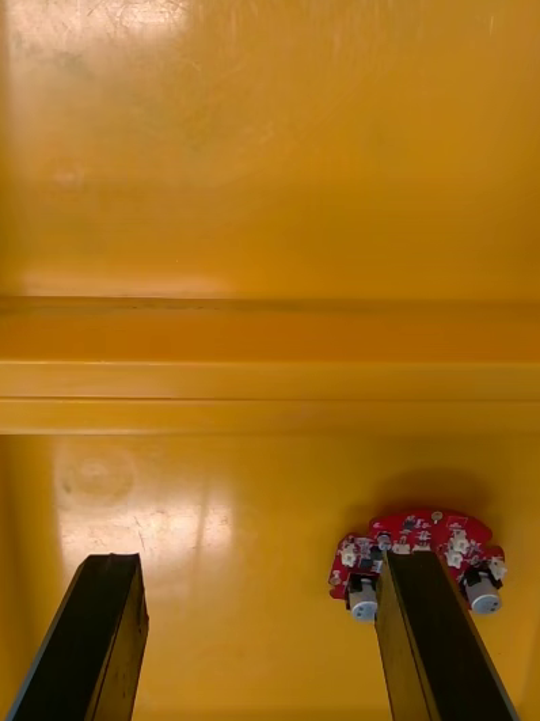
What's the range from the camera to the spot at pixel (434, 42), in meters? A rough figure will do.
0.21
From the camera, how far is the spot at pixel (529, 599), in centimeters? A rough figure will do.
32
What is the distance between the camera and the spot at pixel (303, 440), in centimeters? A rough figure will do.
28
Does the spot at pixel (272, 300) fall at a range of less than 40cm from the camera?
Yes
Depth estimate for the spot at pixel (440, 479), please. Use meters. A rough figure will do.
0.29
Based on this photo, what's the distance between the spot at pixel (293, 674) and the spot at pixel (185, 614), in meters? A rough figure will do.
0.08
